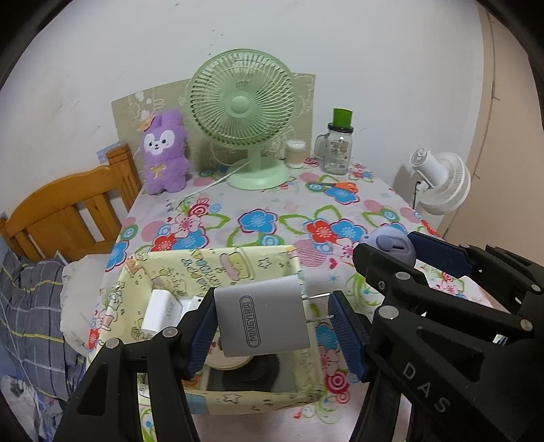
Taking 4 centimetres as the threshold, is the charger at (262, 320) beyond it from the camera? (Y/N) Y.
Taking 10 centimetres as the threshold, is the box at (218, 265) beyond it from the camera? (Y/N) Y.
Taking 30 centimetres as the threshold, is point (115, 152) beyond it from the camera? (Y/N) Y.
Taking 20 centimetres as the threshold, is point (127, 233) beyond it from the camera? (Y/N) Y.
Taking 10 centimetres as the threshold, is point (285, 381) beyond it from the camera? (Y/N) Y.
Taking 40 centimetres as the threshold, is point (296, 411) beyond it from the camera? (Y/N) N.
